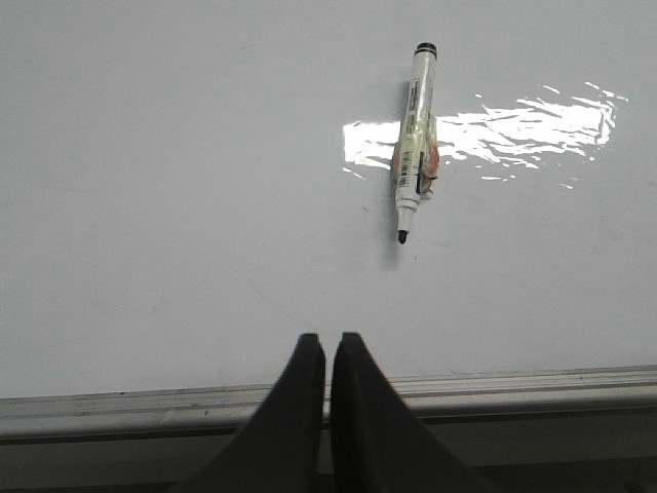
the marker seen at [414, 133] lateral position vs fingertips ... 5.4cm right
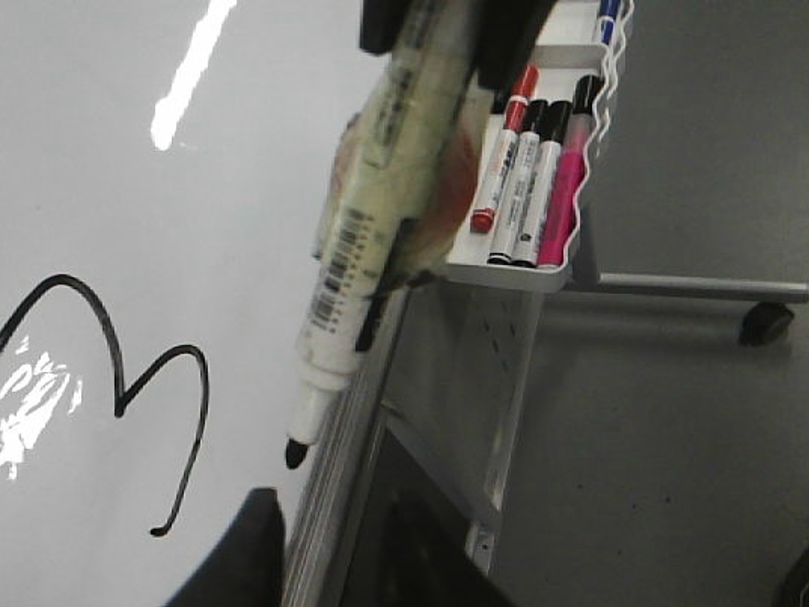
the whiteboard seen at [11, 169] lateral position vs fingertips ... 10.8cm left
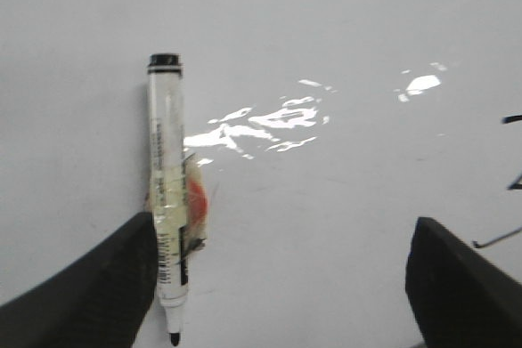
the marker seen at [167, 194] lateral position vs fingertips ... 5.1cm left
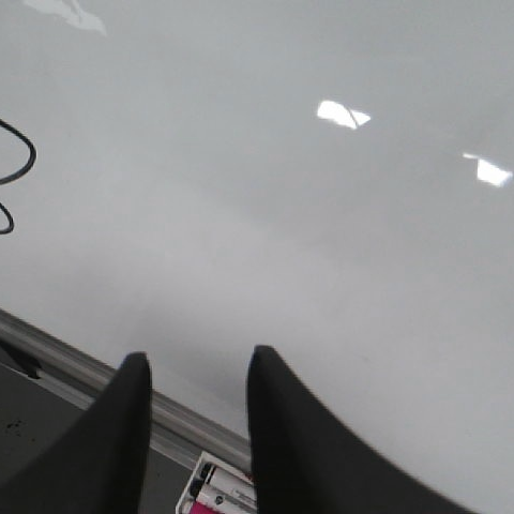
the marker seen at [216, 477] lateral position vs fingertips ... 1.4cm right
